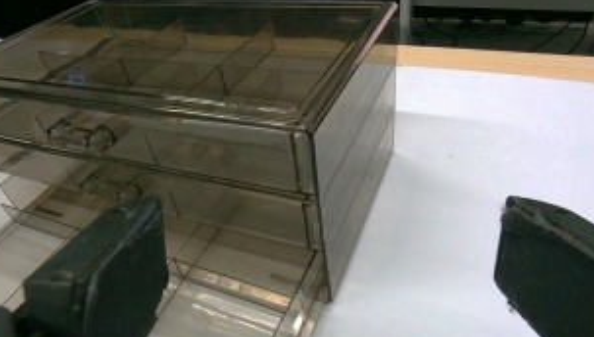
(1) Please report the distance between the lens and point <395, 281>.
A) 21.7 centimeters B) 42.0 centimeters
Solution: A
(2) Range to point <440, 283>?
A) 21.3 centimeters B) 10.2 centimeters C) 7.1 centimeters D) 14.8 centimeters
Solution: A
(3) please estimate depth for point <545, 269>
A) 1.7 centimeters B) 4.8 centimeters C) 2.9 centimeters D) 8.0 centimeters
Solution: D
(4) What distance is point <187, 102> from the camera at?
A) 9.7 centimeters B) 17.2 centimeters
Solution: B
